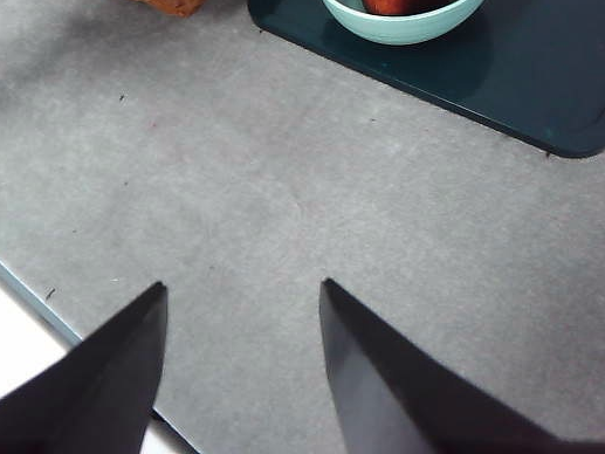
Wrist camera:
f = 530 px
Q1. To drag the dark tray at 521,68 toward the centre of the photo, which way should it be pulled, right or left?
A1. left

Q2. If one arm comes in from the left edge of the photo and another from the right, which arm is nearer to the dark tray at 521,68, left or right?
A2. right

